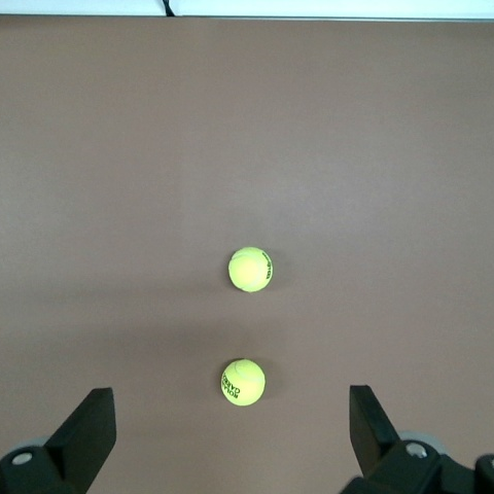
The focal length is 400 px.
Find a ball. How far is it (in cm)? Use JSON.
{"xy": [243, 378], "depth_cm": 59.4}
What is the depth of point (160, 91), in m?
0.63
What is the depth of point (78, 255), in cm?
63.6
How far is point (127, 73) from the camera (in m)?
0.62
